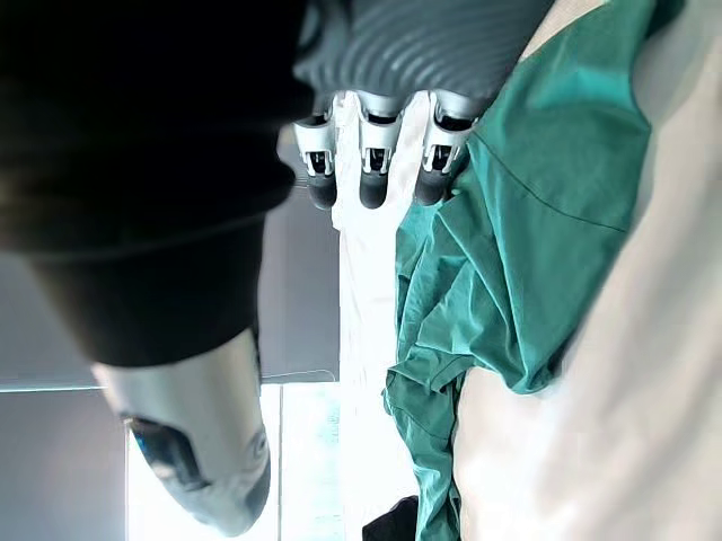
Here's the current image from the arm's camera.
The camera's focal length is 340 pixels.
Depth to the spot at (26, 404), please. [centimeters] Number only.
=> 122.3
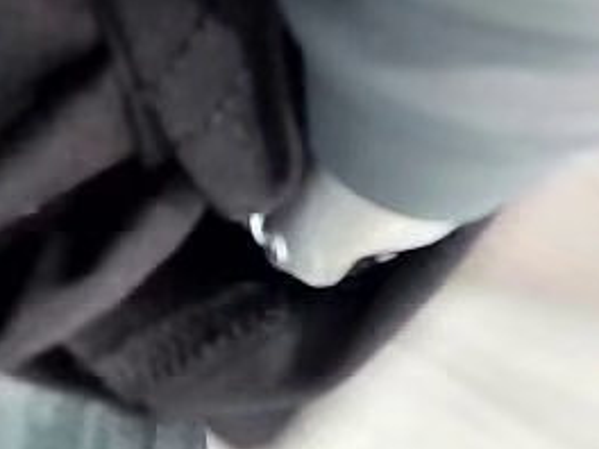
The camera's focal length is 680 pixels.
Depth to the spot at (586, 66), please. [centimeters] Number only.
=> 7.6
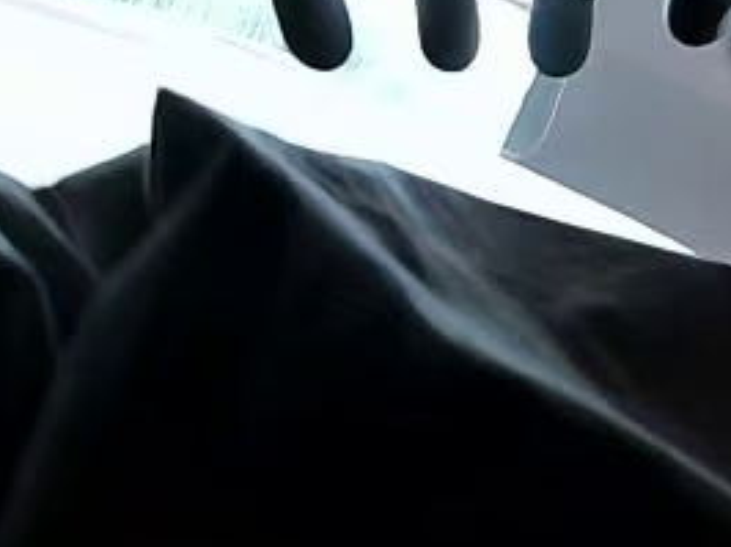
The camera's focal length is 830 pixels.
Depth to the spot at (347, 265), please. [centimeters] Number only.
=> 16.1
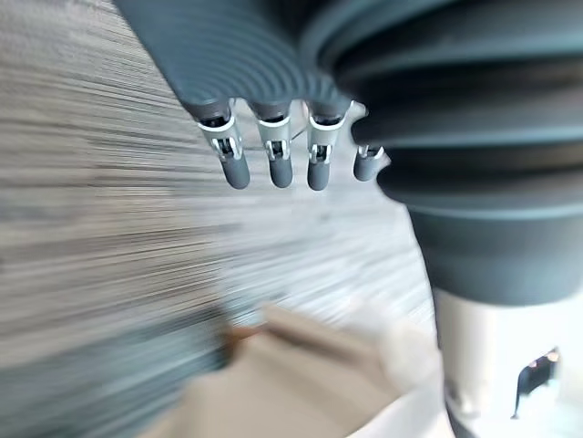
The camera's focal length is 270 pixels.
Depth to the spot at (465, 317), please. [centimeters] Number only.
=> 12.0
